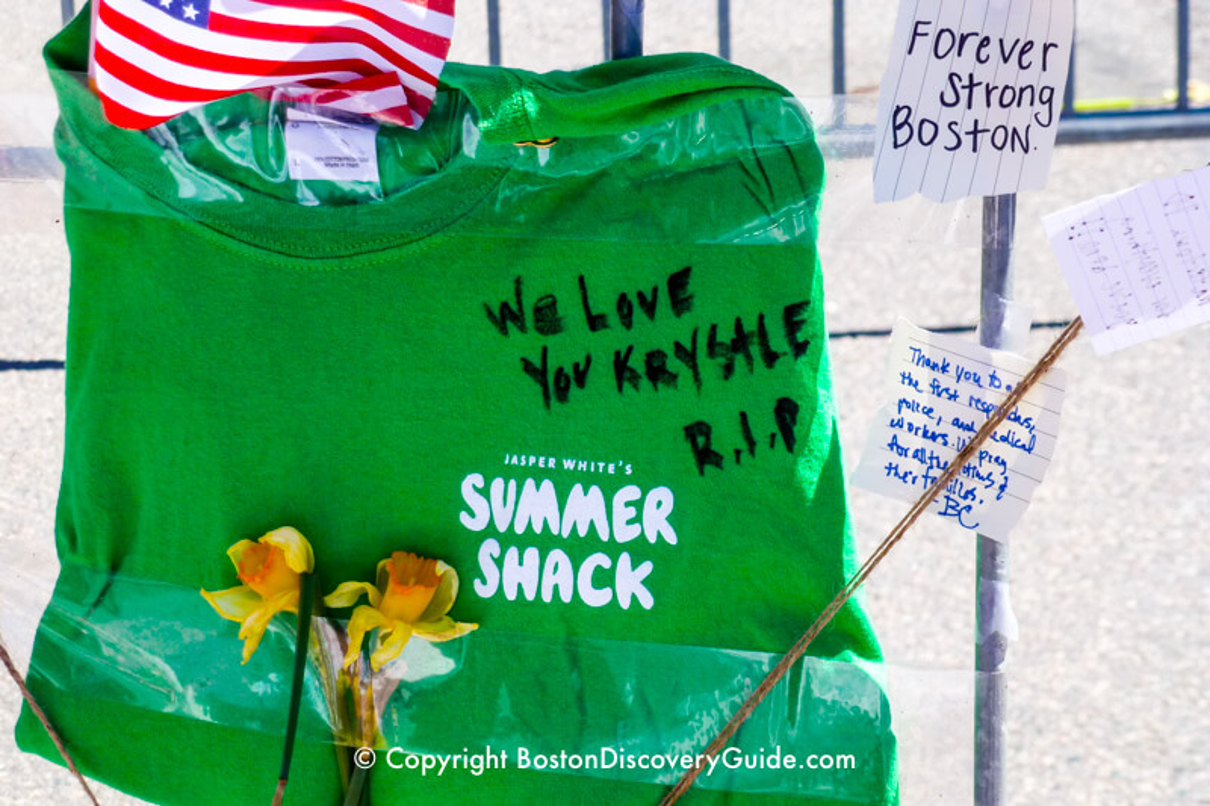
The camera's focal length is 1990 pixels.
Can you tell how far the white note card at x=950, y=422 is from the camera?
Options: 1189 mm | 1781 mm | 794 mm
1189 mm
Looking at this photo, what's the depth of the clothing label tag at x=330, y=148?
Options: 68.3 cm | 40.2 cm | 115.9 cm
115.9 cm
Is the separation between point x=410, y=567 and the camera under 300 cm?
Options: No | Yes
Yes
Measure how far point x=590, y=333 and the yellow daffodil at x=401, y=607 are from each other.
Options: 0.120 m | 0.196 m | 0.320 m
0.196 m
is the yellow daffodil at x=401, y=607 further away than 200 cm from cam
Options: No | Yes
No
